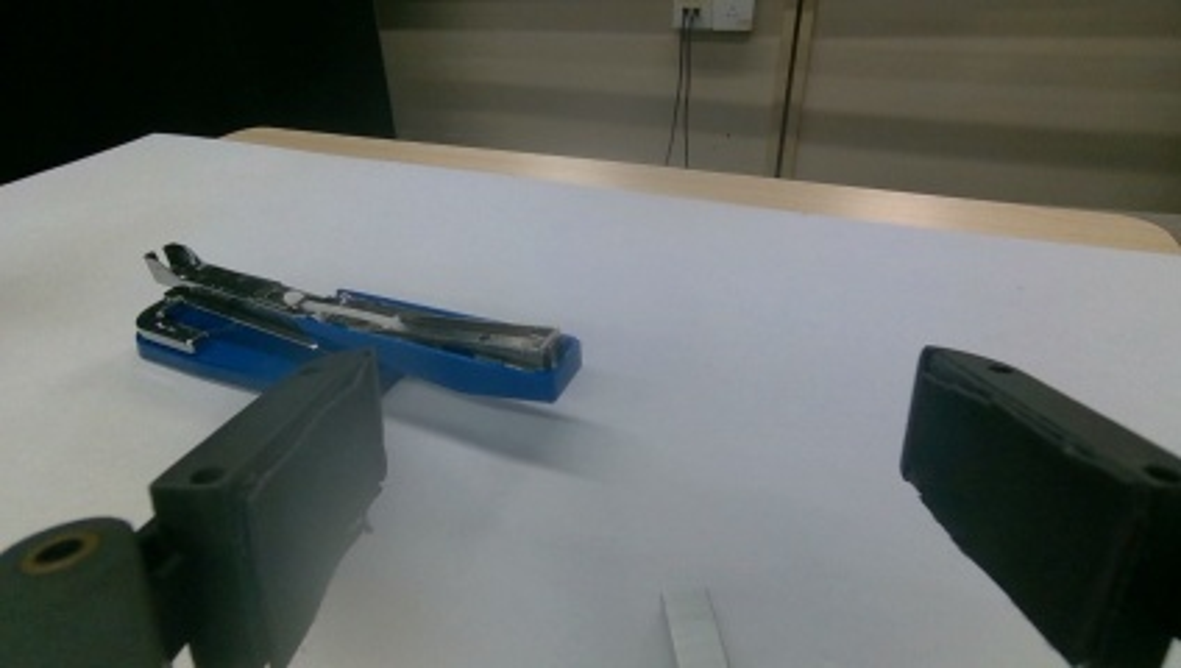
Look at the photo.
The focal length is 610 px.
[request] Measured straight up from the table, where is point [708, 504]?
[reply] about 0.000 m
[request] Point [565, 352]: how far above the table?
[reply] about 0.034 m
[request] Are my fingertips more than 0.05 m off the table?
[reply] yes
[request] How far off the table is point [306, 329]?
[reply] about 0.026 m
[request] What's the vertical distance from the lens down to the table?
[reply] about 0.159 m
